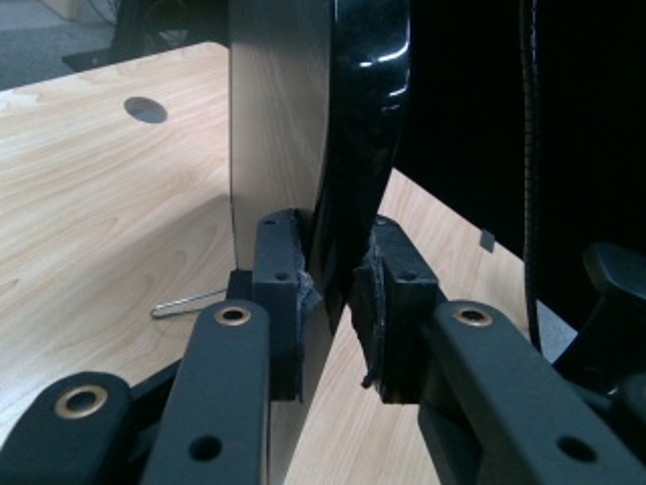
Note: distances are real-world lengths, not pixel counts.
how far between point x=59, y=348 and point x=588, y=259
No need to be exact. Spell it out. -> fifty-five centimetres
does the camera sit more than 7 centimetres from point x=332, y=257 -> yes
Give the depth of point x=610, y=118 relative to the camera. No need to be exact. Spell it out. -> seventy-one centimetres
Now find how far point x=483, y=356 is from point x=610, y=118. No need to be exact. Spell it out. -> seventy-nine centimetres
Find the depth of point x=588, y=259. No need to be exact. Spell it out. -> fifty-three centimetres
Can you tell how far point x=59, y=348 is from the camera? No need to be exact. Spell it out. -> twenty-eight centimetres
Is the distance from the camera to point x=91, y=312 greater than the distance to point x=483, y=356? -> yes
